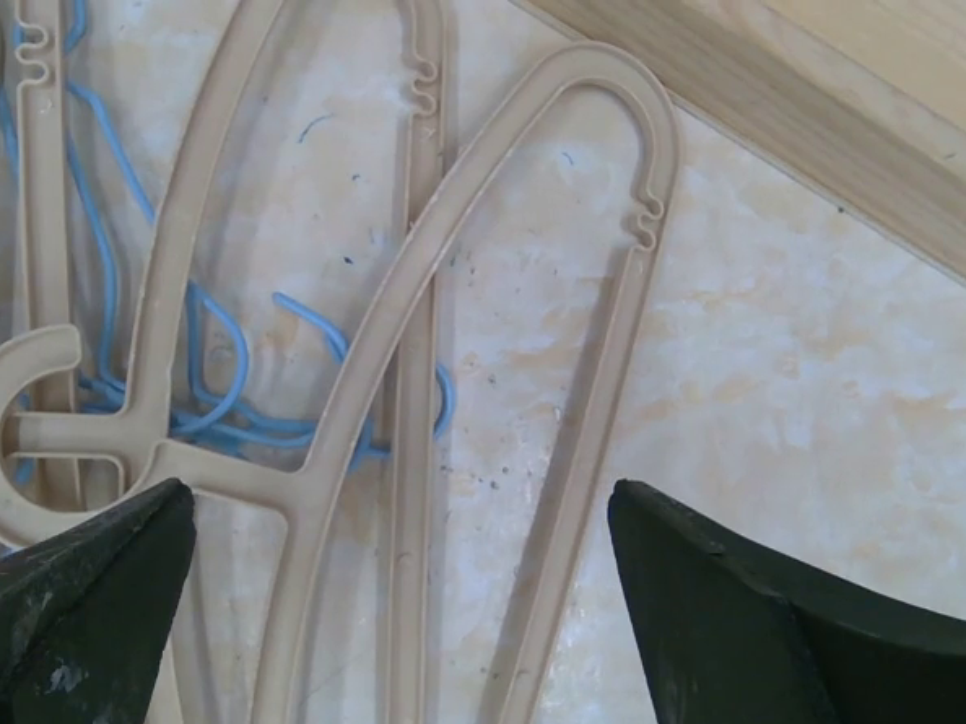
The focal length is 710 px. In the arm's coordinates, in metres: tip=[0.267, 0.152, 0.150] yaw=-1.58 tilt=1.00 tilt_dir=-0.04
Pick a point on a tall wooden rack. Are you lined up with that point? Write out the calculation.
Tall wooden rack: pixel (937, 147)
Going straight down, the gripper lands at: (393, 489)
Offset right in the picture ~ 0.199 m
Offset up in the picture ~ 0.126 m
Picture right, in the arm's axes = (cos(yaw), sin(yaw)) = (cos(-1.58), sin(-1.58)) = (-0.009, -1.000)
Picture up, in the arm's axes = (-sin(yaw), cos(yaw)) = (1.000, -0.009)
Move = offset right * picture right + offset up * picture up = 0.199 * (-0.009, -1.000) + 0.126 * (1.000, -0.009) = (0.124, -0.200) m
Target = tip + move = (0.267, 0.152) + (0.124, -0.200) = (0.391, -0.048) m
Length of the move = sqrt(0.124**2 + (-0.200)**2) = 0.235 m
Lined up (within 0.02 m)? 0.235 >= 0.02, so no
